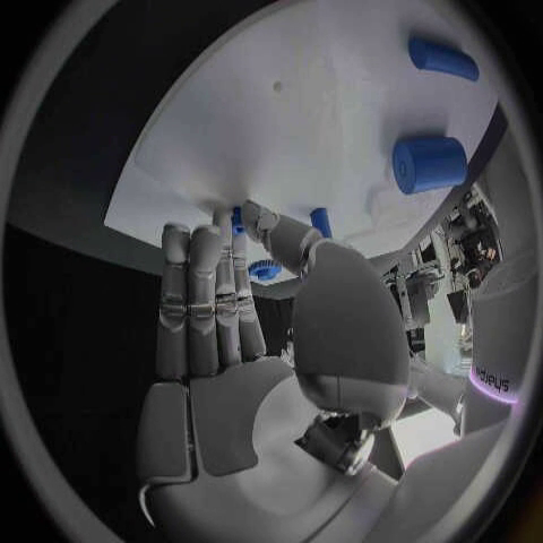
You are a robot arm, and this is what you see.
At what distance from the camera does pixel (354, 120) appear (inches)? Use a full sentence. Along the camera's viewing axis, pixel (354, 120) is 2.7 in out.
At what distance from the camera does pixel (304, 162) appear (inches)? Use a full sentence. The estimated depth of pixel (304, 162) from the camera is 3.8 in.
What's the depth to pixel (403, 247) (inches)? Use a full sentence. The distance between the lens and pixel (403, 247) is 11.3 in.
